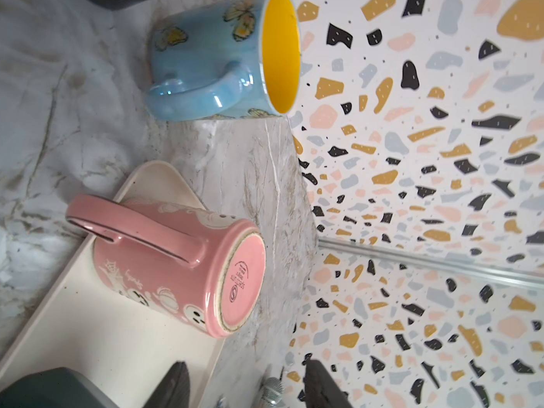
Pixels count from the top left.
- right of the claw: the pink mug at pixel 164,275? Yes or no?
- No.
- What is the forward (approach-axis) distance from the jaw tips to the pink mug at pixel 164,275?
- 0.085 m.
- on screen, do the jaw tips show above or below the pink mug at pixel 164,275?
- Below.
